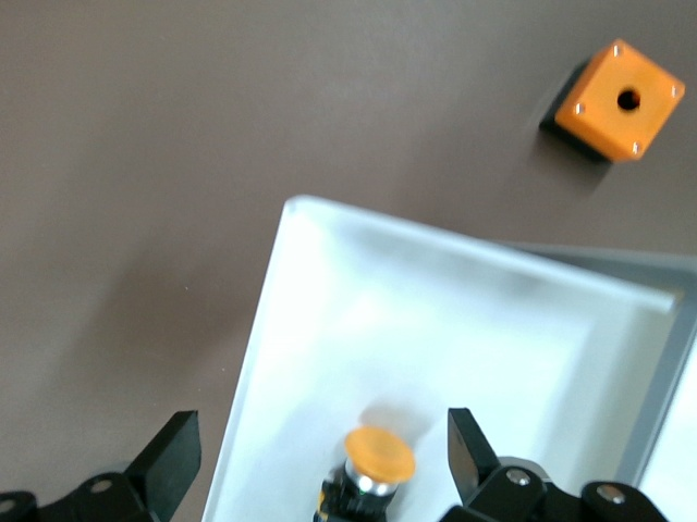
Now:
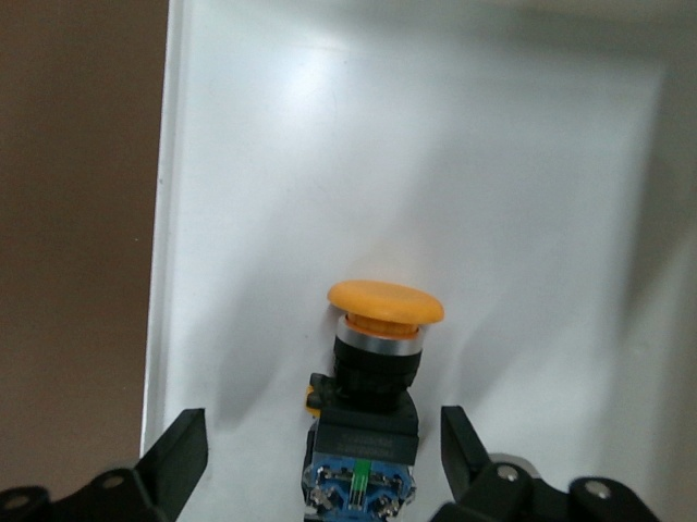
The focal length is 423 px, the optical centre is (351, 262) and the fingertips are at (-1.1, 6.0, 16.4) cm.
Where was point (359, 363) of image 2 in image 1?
[355, 495]
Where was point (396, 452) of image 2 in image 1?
out of view
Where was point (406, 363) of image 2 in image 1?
[385, 499]
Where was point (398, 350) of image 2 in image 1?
[380, 490]
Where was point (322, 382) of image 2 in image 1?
[330, 489]
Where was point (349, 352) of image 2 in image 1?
[349, 484]
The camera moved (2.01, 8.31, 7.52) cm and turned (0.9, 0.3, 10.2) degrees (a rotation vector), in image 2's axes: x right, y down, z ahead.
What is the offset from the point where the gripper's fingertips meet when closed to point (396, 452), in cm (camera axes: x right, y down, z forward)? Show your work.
Match in image 1: out of view, so can't triangulate
Depth by eye ≈ 15.2 cm
Right of the camera = (x - centre x) · depth / focal length = (396 - 351) · 15.2 / 423 = 1.6 cm
Down from the camera = (y - centre y) · depth / focal length = (452 - 262) · 15.2 / 423 = 6.8 cm
From the fingertips = (right, down, depth) - fingertips = (1.6, 6.8, 15.2) - (-1.1, 6.0, 16.4) = (2.7, 0.8, -1.2) cm
Between the fingers? maybe
